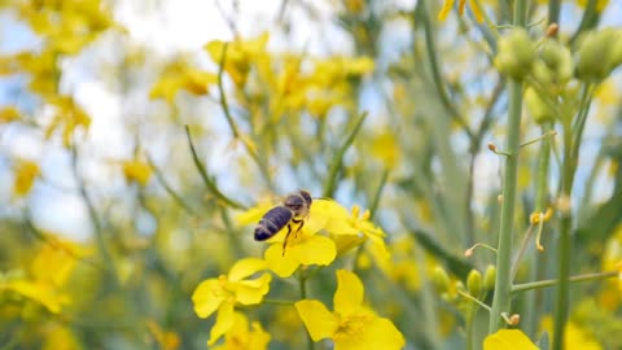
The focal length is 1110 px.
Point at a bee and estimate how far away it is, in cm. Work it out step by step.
Pixel: (285, 217)
Edges: (255, 240), (310, 196)
Apparent size = sqrt((310 - 255)**2 + (240 - 196)**2) = 70 px
True size ~ 1.3 cm
Distance = focal length * true size / apparent size = 1110 * 1.3 / 70 = 20.6 cm
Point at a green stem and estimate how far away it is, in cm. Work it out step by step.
Pixel: (507, 209)
Edges: (494, 331), (520, 1)
Apparent size = sqrt((520 - 494)**2 + (331 - 1)**2) = 331 px
True size ~ 5.3 cm
Distance = focal length * true size / apparent size = 1110 * 5.3 / 331 = 17.8 cm
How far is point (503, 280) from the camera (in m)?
0.181
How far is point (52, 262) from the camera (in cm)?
30.1
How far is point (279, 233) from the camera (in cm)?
21.1
